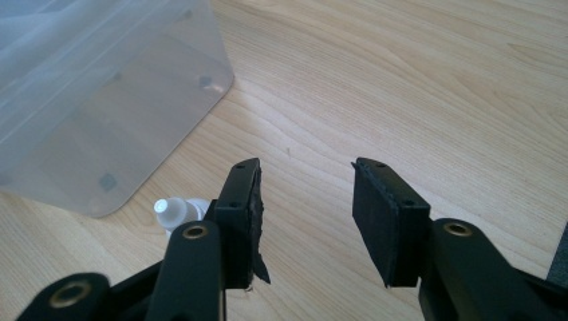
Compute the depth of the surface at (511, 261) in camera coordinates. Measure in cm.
Its depth is about 18.0 centimetres.
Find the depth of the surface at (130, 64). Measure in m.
0.167 metres or so.
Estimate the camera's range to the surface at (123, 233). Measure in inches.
Estimated at 8.5 inches.
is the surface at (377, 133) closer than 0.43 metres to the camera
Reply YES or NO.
YES
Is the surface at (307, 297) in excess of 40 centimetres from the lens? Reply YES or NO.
NO
